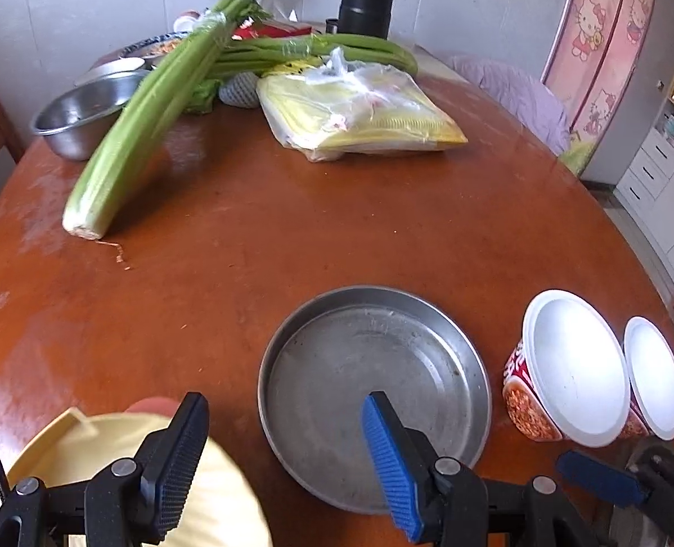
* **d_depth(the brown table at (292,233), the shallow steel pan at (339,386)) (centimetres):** 7.4
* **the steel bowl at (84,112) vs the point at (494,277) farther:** steel bowl at (84,112)
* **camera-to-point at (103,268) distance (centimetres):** 22.4
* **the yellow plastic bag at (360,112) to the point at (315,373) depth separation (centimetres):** 10.6
